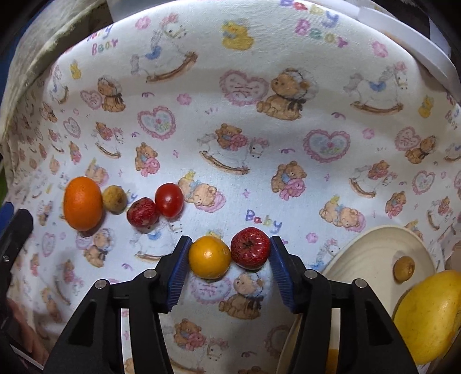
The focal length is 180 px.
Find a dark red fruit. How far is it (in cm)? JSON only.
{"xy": [250, 246], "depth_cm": 10.8}
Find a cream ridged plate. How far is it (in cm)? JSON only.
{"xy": [368, 257], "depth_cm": 10.9}
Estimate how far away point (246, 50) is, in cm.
7.0
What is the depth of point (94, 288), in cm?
5.4
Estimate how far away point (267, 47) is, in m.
0.066
